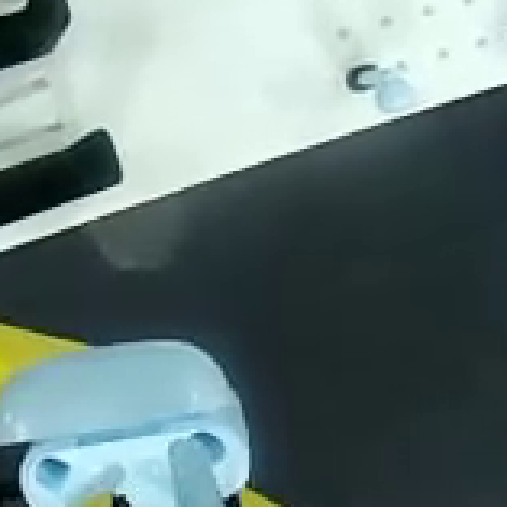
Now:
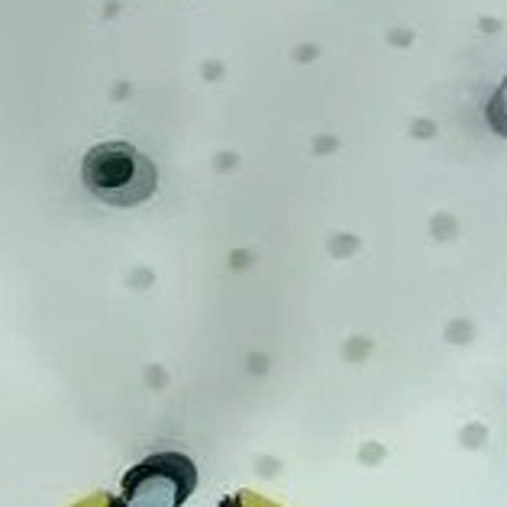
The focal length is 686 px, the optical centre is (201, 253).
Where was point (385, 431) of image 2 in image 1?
[446, 44]
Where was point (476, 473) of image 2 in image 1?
[487, 57]
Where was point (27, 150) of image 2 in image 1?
out of view
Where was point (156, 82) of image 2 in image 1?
out of view
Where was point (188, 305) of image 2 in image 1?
out of view
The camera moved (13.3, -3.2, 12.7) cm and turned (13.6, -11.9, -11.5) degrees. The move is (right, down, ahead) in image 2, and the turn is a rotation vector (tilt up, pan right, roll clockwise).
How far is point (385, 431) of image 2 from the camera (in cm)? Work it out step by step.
Match in image 1: (446, 44)
Lens distortion: too large to triangulate
Depth ≈ 12.3 cm
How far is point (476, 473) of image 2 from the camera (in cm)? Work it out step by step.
Match in image 1: (487, 57)
Lens distortion: too large to triangulate
Depth ≈ 11.8 cm
